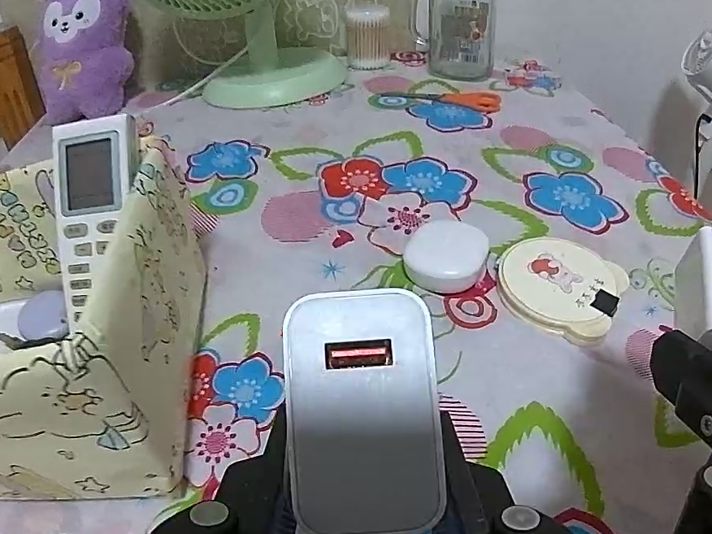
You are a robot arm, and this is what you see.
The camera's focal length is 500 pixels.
As for the remote and the round lid, the farther away is the round lid.
Depth-wise, of the white round case and the yellow fabric box, the nearer is the yellow fabric box.
The estimated width of the white round case is 1.9 inches.
